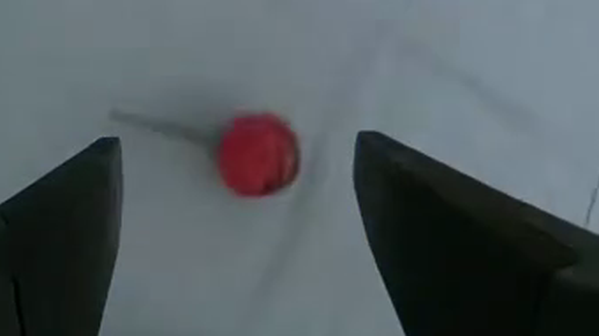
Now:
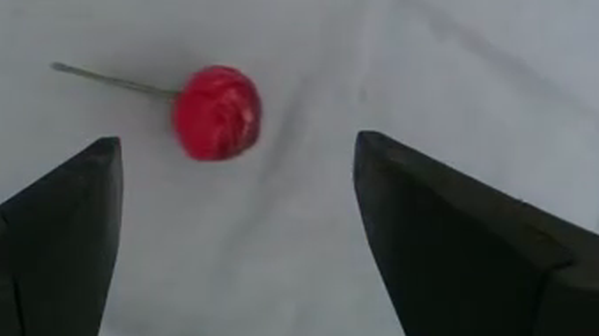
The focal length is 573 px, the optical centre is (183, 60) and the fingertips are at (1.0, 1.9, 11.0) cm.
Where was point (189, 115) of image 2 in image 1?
[232, 156]
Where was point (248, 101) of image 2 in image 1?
[286, 142]
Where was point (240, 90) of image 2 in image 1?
[279, 133]
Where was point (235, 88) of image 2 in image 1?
[274, 131]
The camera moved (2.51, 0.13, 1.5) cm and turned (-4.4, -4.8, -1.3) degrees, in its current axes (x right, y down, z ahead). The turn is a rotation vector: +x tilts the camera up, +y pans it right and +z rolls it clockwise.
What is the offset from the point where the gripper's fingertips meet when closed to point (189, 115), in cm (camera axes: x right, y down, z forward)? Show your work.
In image 1: (232, 156)
Lens distortion: small
With the camera's turn undone = (232, 156) rotated by (4.4, 4.8, 1.3) degrees = (278, 114)
Shift in x = 278 - 189 = 89 px
Pixels from centre = 278 - 183 = 95 px
Depth = (focal length × move right - pixels from centre × move ahead) / shift = (573 × 2.51 - 95 × 1.5) / 89 = (1438.23 - 142.5) / 89 = 1295.73 / 89 = 14.6 cm
Right of the camera = (x - centre x) × depth / focal length = (189 - 183) × 14.6 / 573 = 0.2 cm
Down from the camera = (y - centre y) × depth / focal length = (115 - 60) × 14.6 / 573 = 1.4 cm
From the fingertips = (right, down, depth) - fingertips = (0.2, 1.4, 14.6) - (1.0, 1.9, 11.0) = (-0.8, -0.5, 3.6) cm
Between the fingers? no
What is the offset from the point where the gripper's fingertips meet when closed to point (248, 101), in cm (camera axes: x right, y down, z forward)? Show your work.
In image 1: (286, 142)
Lens distortion: small
With the camera's turn undone = (286, 142) rotated by (4.4, 4.8, 1.3) degrees = (334, 101)
Shift in x = 334 - 248 = 86 px
Pixels from centre = 334 - 183 = 151 px
Depth = (focal length × move right - pixels from centre × move ahead) / shift = (573 × 2.51 - 151 × 1.5) / 86 = (1438.23 - 226.5) / 86 = 1211.73 / 86 = 14.1 cm
Right of the camera = (x - centre x) × depth / focal length = (248 - 183) × 14.1 / 573 = 1.6 cm
Down from the camera = (y - centre y) × depth / focal length = (101 - 60) × 14.1 / 573 = 1.0 cm
From the fingertips = (right, down, depth) - fingertips = (1.6, 1.0, 14.1) - (1.0, 1.9, 11.0) = (0.6, -0.9, 3.1) cm
Between the fingers? no
